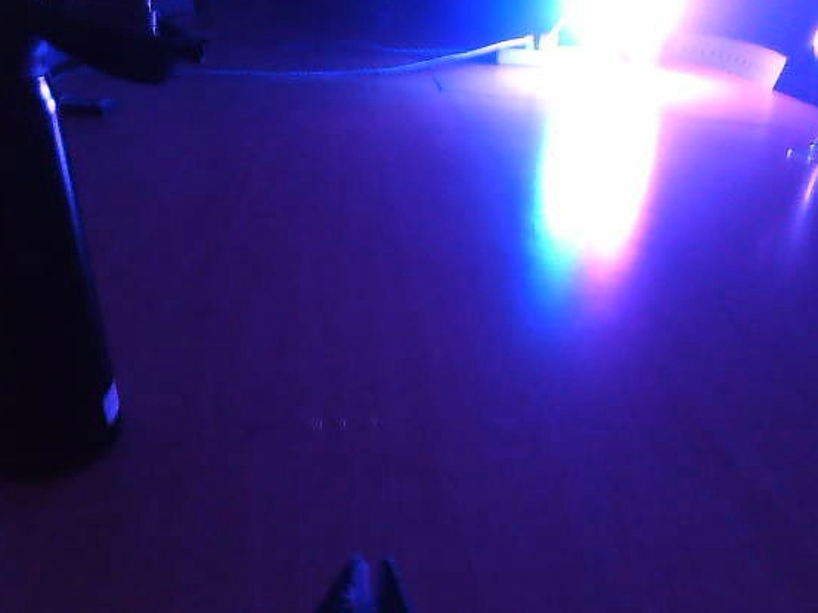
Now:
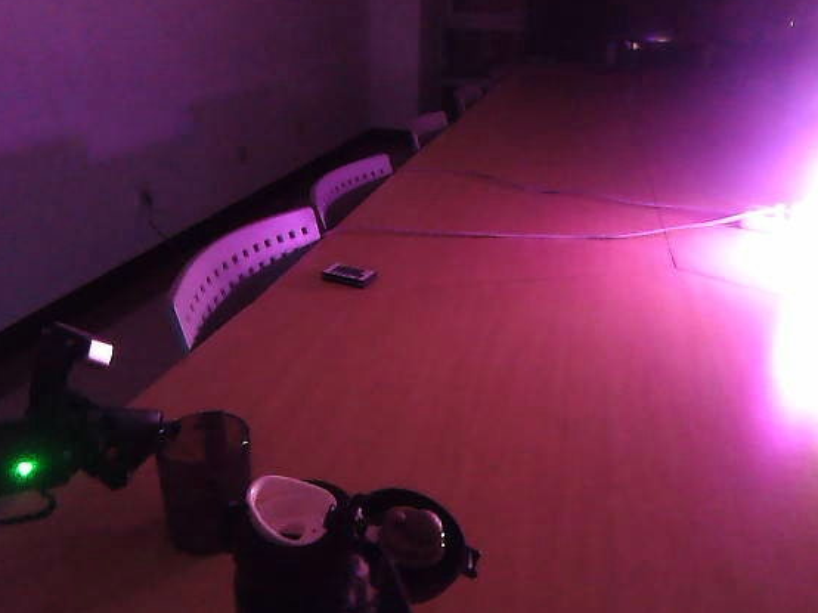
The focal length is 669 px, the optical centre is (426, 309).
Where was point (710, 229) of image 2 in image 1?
[474, 65]
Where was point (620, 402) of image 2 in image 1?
[394, 171]
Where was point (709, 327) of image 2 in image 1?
[474, 123]
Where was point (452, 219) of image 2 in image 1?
[205, 68]
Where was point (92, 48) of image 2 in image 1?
out of view
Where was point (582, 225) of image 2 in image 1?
[347, 69]
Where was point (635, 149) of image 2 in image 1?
[395, 23]
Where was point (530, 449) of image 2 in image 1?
[304, 206]
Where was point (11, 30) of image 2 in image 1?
out of view
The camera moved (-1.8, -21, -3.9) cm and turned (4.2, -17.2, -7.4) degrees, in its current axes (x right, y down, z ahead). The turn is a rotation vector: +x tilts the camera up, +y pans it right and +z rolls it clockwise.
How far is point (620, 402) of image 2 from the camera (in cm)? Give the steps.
Same point in image 1: (394, 171)
Lens distortion: small
Corrected for the turn = (394, 171) rotated by (-4.2, 17.2, 7.4) degrees = (613, 228)
Shift in y = 228 - 402 = -174 px
Pixels from centre = 228 - 309 = -81 px
Depth = (focal length * move down - pixels from centre * move ahead) / shift = (669 * (-21) - (-81) * (-3.9)) / (-174) = (-14049 - 315.9) / (-174) = -14364.9 / (-174) = 82.6 cm
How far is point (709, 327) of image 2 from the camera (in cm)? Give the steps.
Same point in image 1: (474, 123)
Lens distortion: small
Corrected for the turn = (474, 123) rotated by (-4.2, 17.2, 7.4) degrees = (706, 185)
Shift in y = 185 - 327 = -142 px
Pixels from centre = 185 - 309 = -124 px
Depth = (focal length * move down - pixels from centre * move ahead) / shift = (669 * (-21) - (-124) * (-3.9)) / (-142) = (-14049 - 483.6) / (-142) = -14532.6 / (-142) = 102.3 cm
